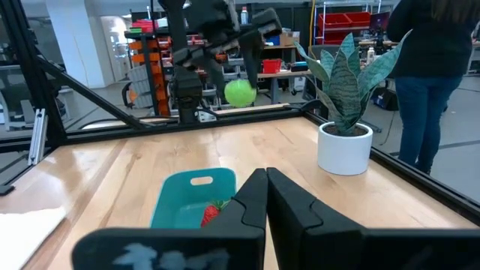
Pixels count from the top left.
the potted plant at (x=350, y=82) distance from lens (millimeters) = 373
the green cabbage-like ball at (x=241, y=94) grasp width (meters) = 0.048
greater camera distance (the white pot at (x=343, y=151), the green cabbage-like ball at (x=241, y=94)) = white pot
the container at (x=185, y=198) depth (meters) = 0.371
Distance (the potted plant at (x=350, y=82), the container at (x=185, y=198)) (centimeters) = 30.9
